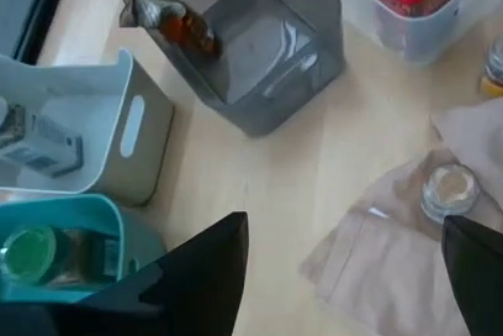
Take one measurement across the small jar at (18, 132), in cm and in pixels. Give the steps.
Physical size ≈ 5.1 cm
Edges: (7, 161), (28, 111)
Size in pixels = √((28 − 7)² + (161 − 111)²) = 54 px
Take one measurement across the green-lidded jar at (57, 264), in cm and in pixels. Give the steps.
Physical size ≈ 4.2 cm
Edges: (56, 287), (61, 229)
Size in pixels = √((61 − 56)² + (287 − 229)²) = 58 px
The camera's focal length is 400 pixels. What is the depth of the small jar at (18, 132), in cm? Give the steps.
Distance from the camera = focal length × physical size ÷ size in pixels = 400 × 5.1 ÷ 54 = 37.8 cm
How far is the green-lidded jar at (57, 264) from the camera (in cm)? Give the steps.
Distance from the camera = focal length × physical size ÷ size in pixels = 400 × 4.2 ÷ 58 = 29.0 cm
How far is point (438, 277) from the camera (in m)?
0.289
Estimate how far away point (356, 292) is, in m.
0.298
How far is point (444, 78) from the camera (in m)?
0.363
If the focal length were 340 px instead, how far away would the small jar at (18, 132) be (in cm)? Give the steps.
Distance from the camera = focal length × physical size ÷ size in pixels = 340 × 5.1 ÷ 54 = 32.1 cm
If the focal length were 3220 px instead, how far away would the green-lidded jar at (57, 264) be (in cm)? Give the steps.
Distance from the camera = focal length × physical size ÷ size in pixels = 3220 × 4.2 ÷ 58 = 233.2 cm
